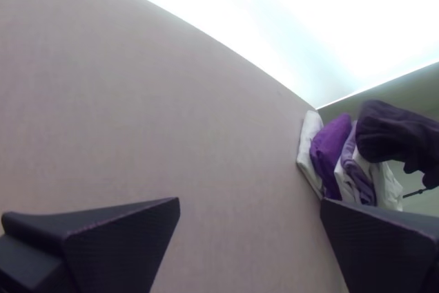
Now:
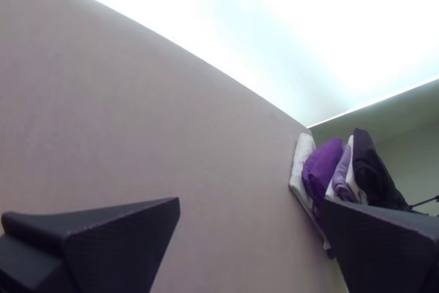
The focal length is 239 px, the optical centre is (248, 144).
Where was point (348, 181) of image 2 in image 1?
[356, 158]
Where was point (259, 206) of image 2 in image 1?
[264, 182]
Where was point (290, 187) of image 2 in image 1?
[297, 165]
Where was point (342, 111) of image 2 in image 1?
[349, 93]
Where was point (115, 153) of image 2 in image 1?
[105, 117]
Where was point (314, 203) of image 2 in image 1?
[323, 182]
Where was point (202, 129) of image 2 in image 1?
[202, 99]
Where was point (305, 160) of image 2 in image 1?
[313, 137]
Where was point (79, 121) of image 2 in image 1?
[67, 85]
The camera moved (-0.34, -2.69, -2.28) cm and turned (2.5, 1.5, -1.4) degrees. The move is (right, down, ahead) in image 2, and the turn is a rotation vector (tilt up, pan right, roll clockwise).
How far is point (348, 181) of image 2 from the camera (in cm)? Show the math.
In image 1: (356, 158)
Lens distortion: too large to triangulate
Depth by eye ~ 48.3 cm
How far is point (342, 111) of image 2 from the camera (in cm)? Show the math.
In image 1: (349, 93)
Lens distortion: too large to triangulate
Depth by eye ~ 103.6 cm
